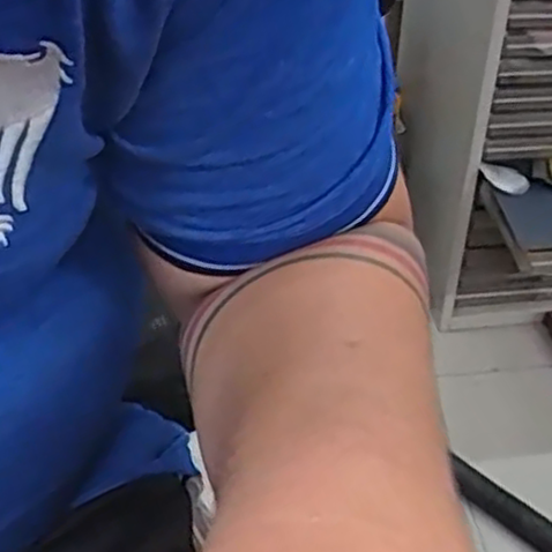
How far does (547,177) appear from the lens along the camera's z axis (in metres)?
1.12

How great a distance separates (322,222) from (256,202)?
0.04 m

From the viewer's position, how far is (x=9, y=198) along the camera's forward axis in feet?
0.75

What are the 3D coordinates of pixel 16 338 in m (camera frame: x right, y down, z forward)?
(-0.100, 0.024, 0.319)

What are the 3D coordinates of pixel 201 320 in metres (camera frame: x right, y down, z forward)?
(-0.029, 0.017, 0.323)

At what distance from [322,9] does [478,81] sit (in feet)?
2.79

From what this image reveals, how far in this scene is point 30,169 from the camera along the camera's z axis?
224 millimetres

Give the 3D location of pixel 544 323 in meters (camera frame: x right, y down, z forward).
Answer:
(0.438, 0.078, 1.313)

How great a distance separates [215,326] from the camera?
307mm

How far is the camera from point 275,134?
0.26 meters

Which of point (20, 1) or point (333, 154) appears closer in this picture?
point (20, 1)

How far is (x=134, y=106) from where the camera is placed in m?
0.24

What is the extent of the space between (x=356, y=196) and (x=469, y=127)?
826 millimetres

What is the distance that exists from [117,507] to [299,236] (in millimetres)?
158

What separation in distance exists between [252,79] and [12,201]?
7.8 cm

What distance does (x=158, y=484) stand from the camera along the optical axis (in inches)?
15.63

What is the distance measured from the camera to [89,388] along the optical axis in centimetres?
36.3

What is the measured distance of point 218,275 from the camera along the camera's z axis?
32.7 centimetres

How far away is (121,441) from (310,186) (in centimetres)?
17.3
